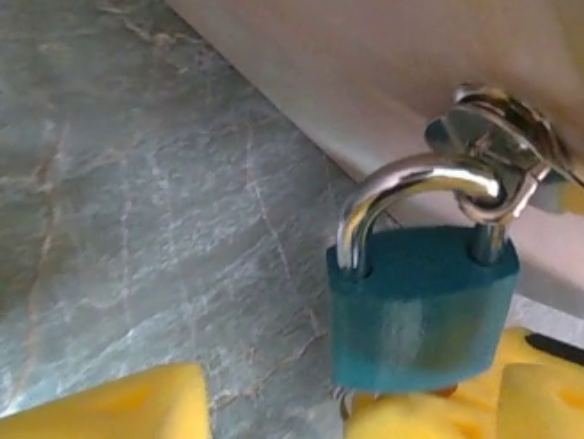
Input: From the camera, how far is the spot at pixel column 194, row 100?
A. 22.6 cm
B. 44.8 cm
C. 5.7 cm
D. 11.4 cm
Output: D
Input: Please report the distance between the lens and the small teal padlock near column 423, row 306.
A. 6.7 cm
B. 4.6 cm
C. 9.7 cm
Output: C
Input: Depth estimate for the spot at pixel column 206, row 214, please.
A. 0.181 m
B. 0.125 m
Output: B
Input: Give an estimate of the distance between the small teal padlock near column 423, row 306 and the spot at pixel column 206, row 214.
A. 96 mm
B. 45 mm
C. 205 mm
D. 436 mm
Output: B
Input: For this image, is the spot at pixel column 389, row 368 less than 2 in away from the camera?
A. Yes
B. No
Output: B
